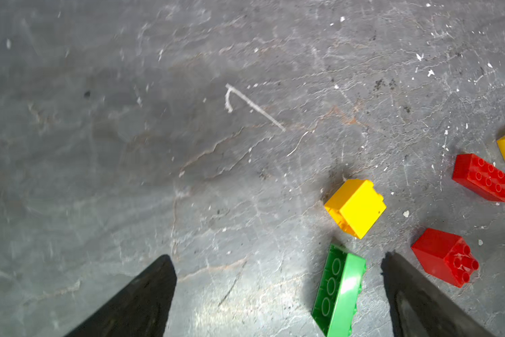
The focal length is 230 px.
camera-to-long green lego brick at (x=340, y=288) distance: 0.187 m
the wider red studded brick at (x=477, y=175) distance from lens: 0.259 m
tool-frame planar TCP move to the long green lego brick at (x=340, y=288): 0.050 m right / 0.097 m down
the wider red studded brick at (x=477, y=175) offset from gripper (L/R): 0.227 m right
